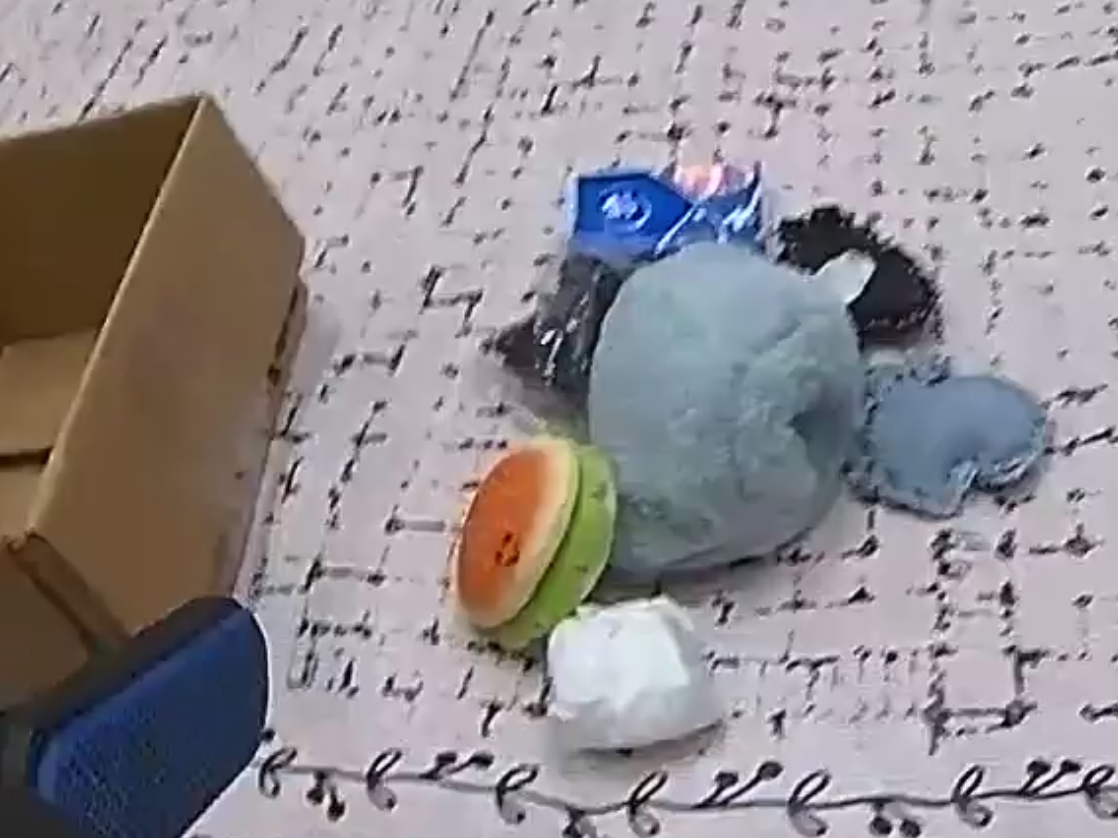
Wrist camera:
**Where should a highlight box go to cover the blue-grey plush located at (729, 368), right or left?**
right

**Would turning the camera right swing it toward or away from the blue-grey plush?**
toward

